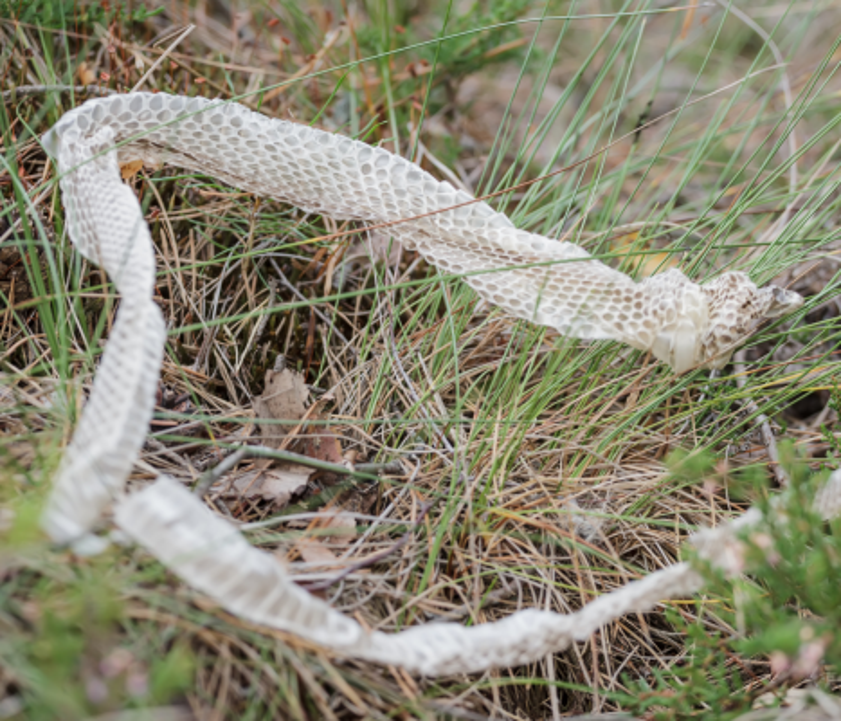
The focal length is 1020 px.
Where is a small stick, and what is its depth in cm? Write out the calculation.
Position in the image: (294, 458)
Edges: (198, 480), (402, 465)
Apparent size = √((402 − 198)² + (480 − 465)²) = 205 px
True size ≈ 9.1 cm
Distance = focal length × true size / apparent size = 1020 × 9.1 / 205 = 45.3 cm
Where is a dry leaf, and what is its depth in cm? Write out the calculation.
Position in the image: (281, 404)
Edges: (267, 446), (290, 370)
Apparent size = √((290 − 267)² + (446 − 370)²) = 79 px
True size ≈ 3.7 cm
Distance = focal length × true size / apparent size = 1020 × 3.7 / 79 = 47.8 cm
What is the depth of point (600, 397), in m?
0.487
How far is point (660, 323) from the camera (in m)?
0.443
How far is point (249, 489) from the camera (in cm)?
44.4
